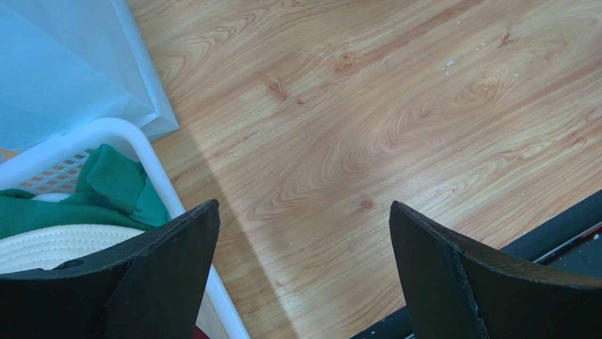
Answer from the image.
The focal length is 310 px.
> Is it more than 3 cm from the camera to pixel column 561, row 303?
Yes.
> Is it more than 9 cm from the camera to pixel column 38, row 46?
Yes.
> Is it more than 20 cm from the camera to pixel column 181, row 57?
Yes.
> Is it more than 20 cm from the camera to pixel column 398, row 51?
Yes.
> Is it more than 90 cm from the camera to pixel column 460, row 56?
No.
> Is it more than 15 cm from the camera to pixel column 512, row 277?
No.
